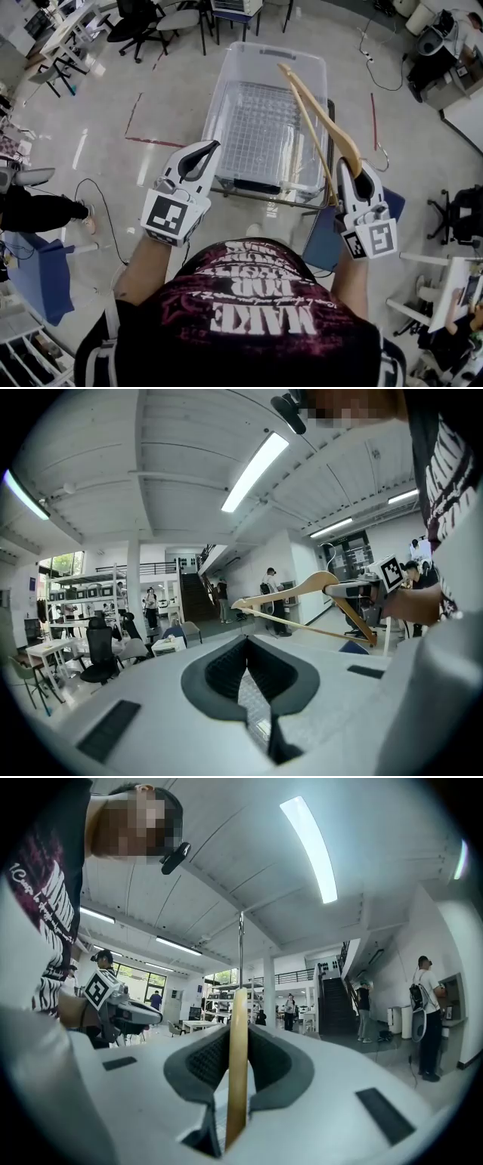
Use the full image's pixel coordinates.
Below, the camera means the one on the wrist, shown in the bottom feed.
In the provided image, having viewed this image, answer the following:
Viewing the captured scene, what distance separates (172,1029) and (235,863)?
328.0cm

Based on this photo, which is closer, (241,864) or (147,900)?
(241,864)

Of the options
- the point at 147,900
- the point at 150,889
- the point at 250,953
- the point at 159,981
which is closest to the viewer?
the point at 150,889

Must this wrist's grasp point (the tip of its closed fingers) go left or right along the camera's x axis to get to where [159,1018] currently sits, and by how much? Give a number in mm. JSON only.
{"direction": "left", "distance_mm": 189}

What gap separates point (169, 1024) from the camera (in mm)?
2241

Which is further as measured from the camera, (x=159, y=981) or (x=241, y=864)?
(x=159, y=981)

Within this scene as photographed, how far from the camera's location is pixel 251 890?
1.509m

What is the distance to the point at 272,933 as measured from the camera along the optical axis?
248.7 cm

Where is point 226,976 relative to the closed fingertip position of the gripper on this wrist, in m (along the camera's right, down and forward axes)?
(-0.840, 0.304, 6.008)

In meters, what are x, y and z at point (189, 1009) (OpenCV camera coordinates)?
(-2.825, 2.100, 5.635)

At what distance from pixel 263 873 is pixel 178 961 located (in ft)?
14.193

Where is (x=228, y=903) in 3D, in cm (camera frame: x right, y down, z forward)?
(-19.9, -98.2, 155.5)

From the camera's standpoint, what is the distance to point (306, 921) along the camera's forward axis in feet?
6.578

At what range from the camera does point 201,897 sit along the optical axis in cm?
162.8

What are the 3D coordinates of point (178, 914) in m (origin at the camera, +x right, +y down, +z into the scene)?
(-1.221, -1.098, 1.939)

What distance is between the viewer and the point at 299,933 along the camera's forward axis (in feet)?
7.899

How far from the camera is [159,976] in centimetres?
515.7

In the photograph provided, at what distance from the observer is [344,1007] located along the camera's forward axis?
359.7 centimetres

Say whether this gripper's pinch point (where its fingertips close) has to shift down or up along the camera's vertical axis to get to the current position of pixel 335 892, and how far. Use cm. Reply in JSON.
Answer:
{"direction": "up", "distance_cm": 93.5}

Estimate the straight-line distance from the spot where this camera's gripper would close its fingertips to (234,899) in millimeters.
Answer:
1915

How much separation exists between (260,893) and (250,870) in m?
0.399

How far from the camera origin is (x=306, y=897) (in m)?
1.488

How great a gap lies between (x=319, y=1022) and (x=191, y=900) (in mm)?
4865

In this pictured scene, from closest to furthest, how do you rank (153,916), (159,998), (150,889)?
1. (150,889)
2. (153,916)
3. (159,998)

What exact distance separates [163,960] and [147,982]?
6.980 ft

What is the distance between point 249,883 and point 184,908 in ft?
4.119

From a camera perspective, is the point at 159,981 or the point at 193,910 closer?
the point at 193,910
